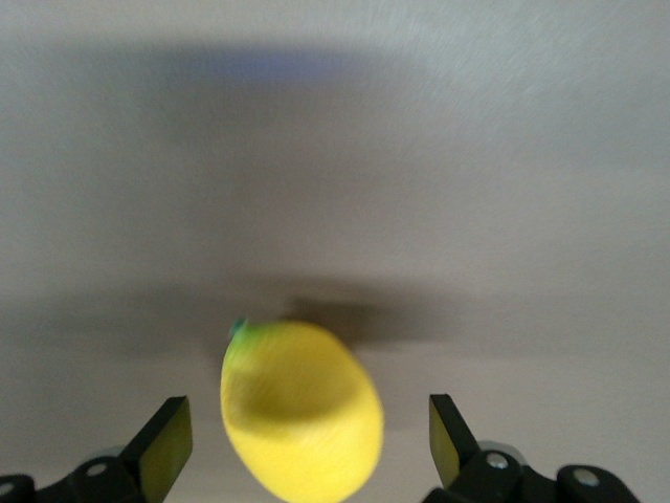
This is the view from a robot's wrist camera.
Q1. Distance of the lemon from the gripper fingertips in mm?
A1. 19 millimeters.

